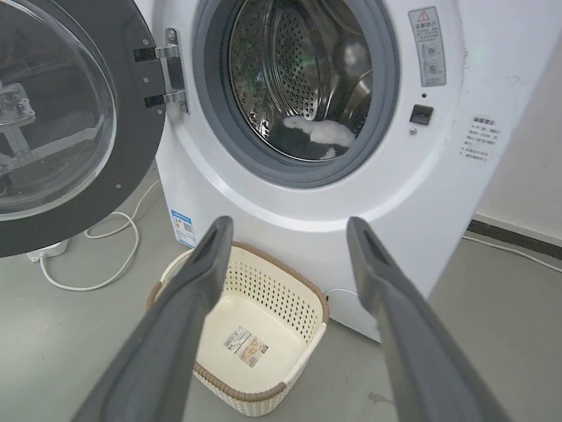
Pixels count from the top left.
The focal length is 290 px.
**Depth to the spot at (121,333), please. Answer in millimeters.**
Approx. 611 mm.

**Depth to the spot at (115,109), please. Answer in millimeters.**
Approx. 397 mm.

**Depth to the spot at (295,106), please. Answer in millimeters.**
Approx. 843 mm.

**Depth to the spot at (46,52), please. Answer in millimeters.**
Approx. 321 mm.

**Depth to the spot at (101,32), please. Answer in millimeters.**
Approx. 390 mm.

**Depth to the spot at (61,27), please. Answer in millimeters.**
Approx. 313 mm.

